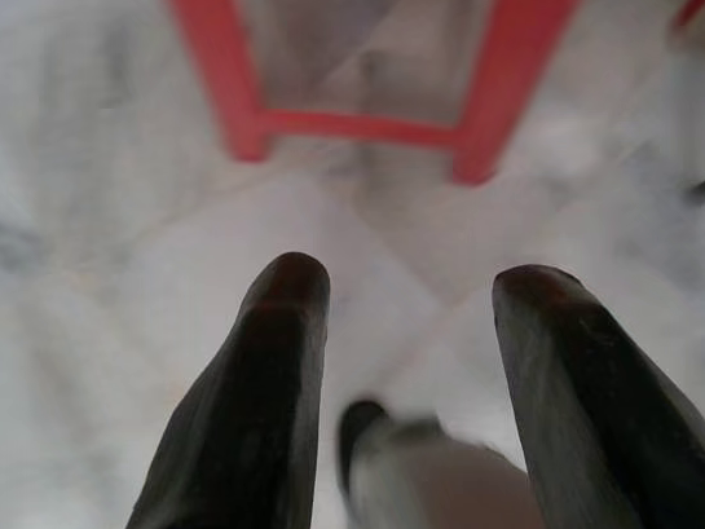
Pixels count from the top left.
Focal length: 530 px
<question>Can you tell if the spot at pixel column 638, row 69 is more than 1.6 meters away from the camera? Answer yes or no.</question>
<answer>no</answer>
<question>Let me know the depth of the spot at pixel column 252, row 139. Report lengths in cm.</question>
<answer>57.4</answer>
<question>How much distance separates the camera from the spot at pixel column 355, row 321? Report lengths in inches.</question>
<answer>25.3</answer>
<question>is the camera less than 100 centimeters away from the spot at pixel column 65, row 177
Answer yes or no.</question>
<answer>yes</answer>
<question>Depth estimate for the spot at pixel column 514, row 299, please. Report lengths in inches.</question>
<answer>3.6</answer>
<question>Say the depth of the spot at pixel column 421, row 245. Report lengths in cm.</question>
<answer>64.9</answer>
